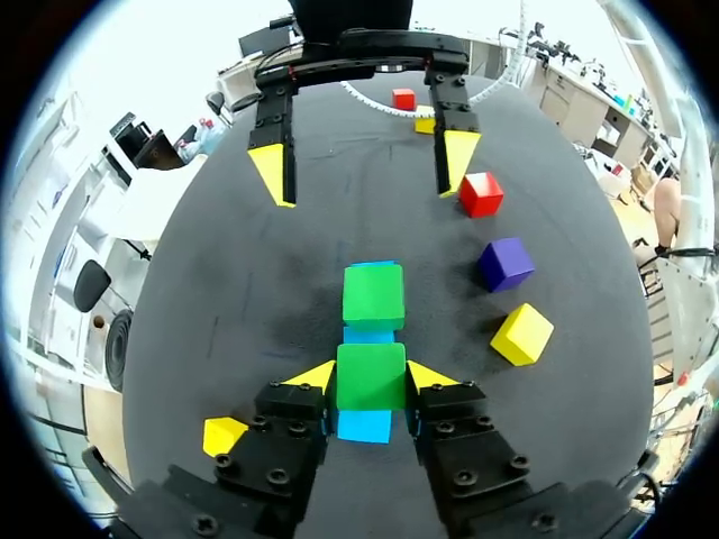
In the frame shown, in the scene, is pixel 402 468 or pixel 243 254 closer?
pixel 402 468

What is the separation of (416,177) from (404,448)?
0.830ft

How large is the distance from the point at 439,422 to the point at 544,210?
255 mm

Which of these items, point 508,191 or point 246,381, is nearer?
point 246,381

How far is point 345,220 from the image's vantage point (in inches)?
8.75

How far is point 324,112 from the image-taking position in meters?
0.341

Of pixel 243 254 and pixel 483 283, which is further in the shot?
pixel 243 254

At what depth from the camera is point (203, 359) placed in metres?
0.174

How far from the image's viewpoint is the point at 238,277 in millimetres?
208

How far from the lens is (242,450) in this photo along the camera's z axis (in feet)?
0.150

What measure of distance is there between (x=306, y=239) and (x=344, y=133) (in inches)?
7.50

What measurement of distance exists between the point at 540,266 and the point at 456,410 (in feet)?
0.591

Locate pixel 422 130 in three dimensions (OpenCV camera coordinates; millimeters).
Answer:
(72, -198, 277)

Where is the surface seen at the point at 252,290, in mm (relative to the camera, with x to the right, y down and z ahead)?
(-109, 14, 200)

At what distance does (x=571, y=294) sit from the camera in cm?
16.3

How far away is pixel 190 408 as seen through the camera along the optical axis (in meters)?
0.152

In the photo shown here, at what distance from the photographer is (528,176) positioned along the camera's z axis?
231 millimetres
